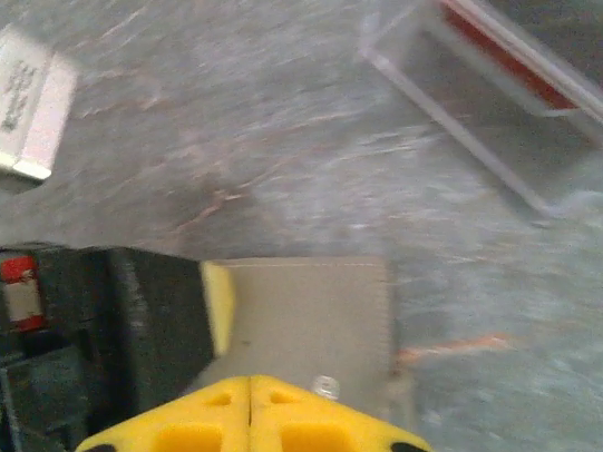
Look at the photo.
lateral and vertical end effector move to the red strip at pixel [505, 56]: right 0.102 m and up 0.060 m
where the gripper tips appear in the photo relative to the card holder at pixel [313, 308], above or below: below
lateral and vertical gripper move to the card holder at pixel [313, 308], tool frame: right 0.027 m and down 0.040 m
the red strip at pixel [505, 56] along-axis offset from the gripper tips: 0.119 m
